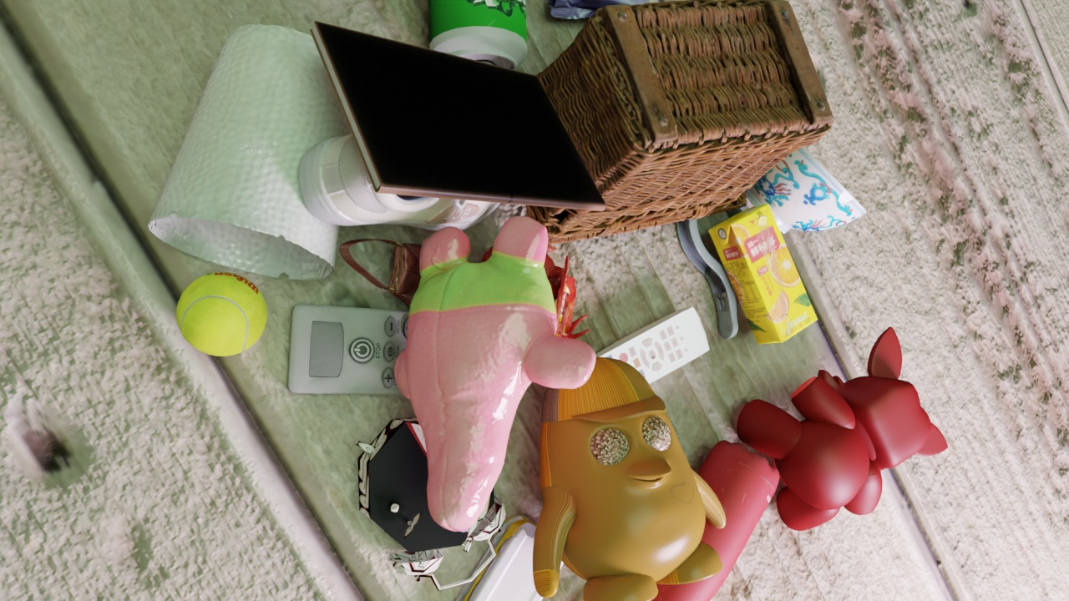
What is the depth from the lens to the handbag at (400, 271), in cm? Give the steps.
Edge pixels: (339, 245), (415, 291)
Real span across the view ≈ 7.4 cm
Apparent span = √((415 - 339)² + (291 - 245)²) = 89 px
Focal length ≈ 770 px
Depth = focal length · real span / apparent span = 770 · 7.4 / 89 = 64.0 cm
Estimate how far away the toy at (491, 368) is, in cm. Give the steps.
Edge pixels: (458, 228), (458, 531)
Real span across the view ≈ 23.2 cm
Apparent span = 531 - 228 = 303 px
Depth = focal length · real span / apparent span = 770 · 23.2 / 303 = 59.0 cm
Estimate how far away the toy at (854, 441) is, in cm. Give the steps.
Edge pixels: (777, 510), (936, 426)
Real span across the view ≈ 19.0 cm
Apparent span = √((936 - 777)² + (510 - 426)²) = 180 px
Depth = focal length · real span / apparent span = 770 · 19.0 / 180 = 81.3 cm
